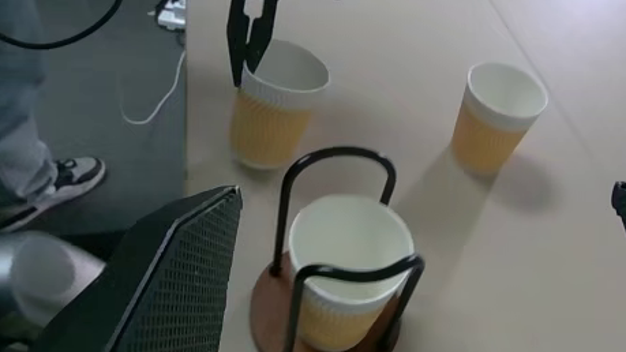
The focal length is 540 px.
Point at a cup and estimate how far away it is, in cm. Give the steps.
Position in the image: (487, 130)
Edges: (456, 159), (520, 71)
Apparent size = √((520 - 456)² + (159 - 71)²) = 109 px
Real size ≈ 9.8 cm
Distance from the camera = focal length · real size / apparent size = 540 · 9.8 / 109 = 48.6 cm
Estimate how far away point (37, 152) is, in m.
1.069
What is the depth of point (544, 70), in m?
0.651
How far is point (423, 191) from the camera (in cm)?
47.8
